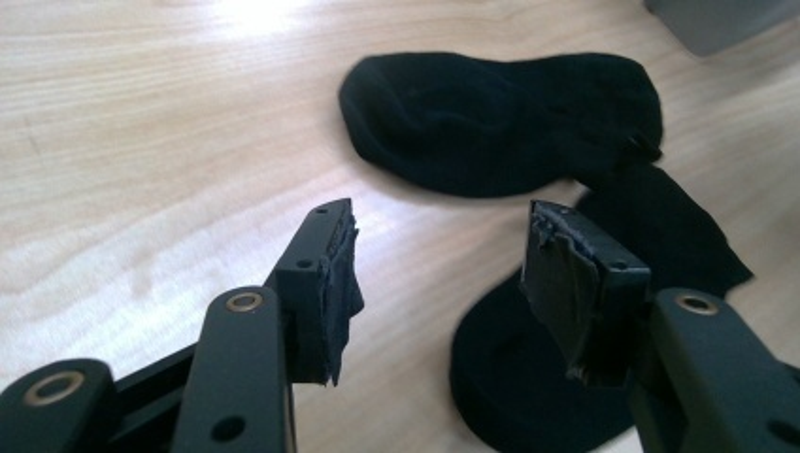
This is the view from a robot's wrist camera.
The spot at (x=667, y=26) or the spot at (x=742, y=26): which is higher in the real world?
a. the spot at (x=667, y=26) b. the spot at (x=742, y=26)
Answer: b
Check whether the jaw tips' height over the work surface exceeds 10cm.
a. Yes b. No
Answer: b
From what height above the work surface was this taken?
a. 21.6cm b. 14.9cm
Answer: b
